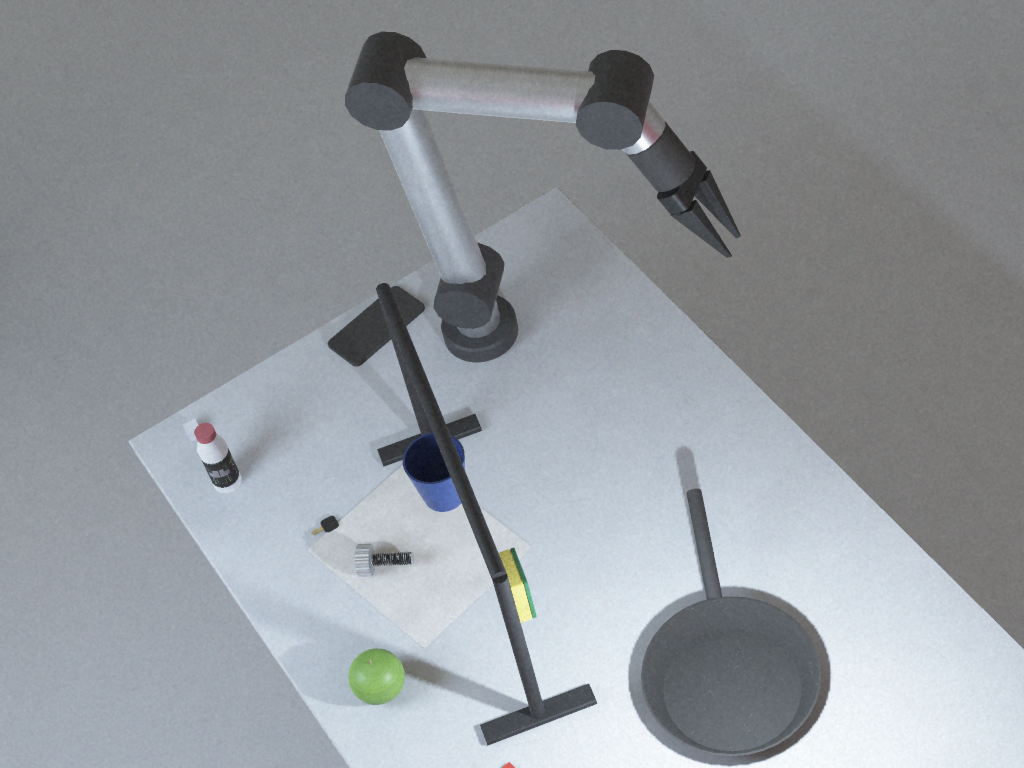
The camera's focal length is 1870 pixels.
Question: Which one's nearer, the spot at pixel (74, 555) or the bolt at (373, 559)?
Answer: bolt at (373, 559)

Question: Which one's nearer, the spot at pixel (874, 177) or the phone at (372, 329)?
Answer: phone at (372, 329)

Question: Which one's nearer, the spot at pixel (769, 130) or the spot at pixel (507, 320)?
Answer: spot at pixel (507, 320)

Question: Which one's nearer, the spot at pixel (80, 10) or the cup at (432, 472)?
Answer: cup at (432, 472)

Question: Which one's nearer, the spot at pixel (759, 701) or the spot at pixel (904, 247)?
Answer: spot at pixel (759, 701)

Question: What distance separates the bolt at (373, 559) from the cup at (432, 472)? [centimetres] Number only.
Answer: 29

